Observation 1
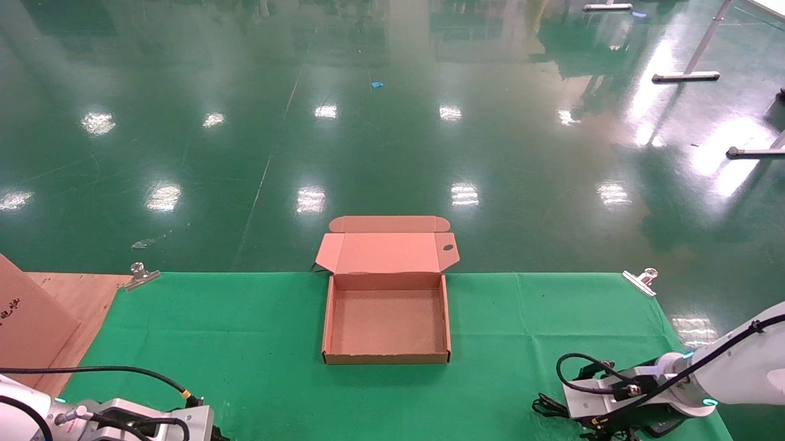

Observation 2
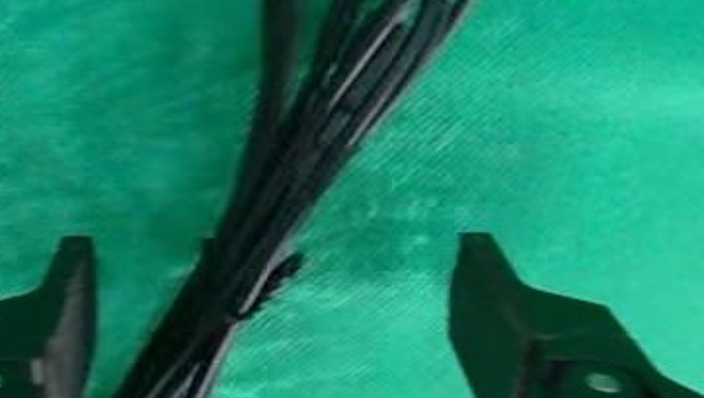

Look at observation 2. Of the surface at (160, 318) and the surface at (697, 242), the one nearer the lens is the surface at (160, 318).
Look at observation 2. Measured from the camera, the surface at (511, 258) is 7 inches away.
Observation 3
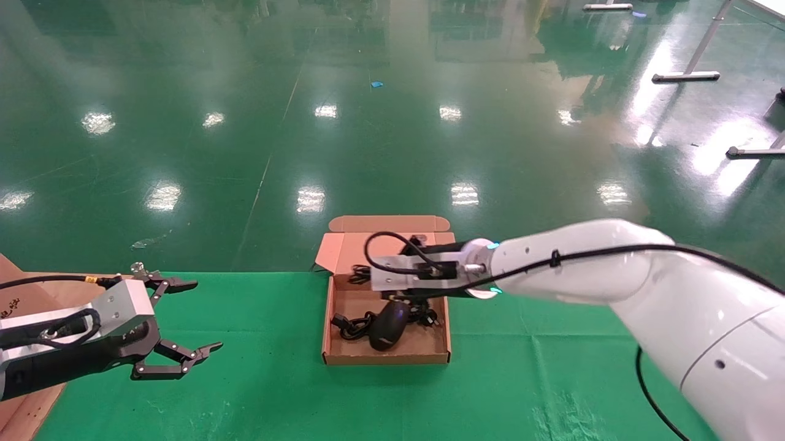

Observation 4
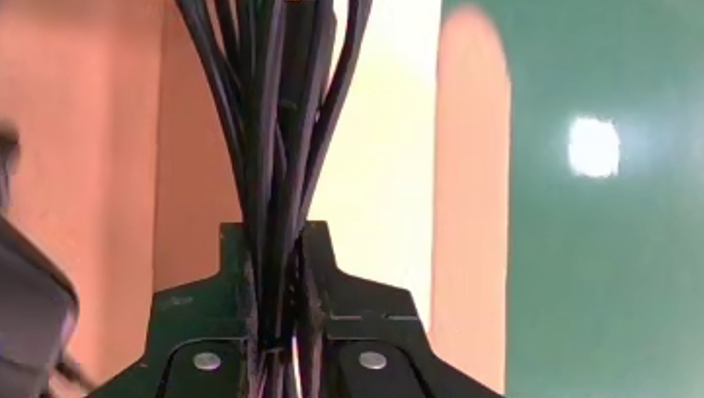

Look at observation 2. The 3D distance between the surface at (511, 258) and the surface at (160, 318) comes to 3 inches.
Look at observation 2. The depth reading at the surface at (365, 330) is 7 inches.
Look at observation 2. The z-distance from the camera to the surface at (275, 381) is 7 inches.
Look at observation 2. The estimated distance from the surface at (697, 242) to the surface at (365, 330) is 3 inches.
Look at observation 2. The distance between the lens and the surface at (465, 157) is 7 inches.
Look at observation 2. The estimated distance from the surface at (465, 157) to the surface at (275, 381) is 2 inches.
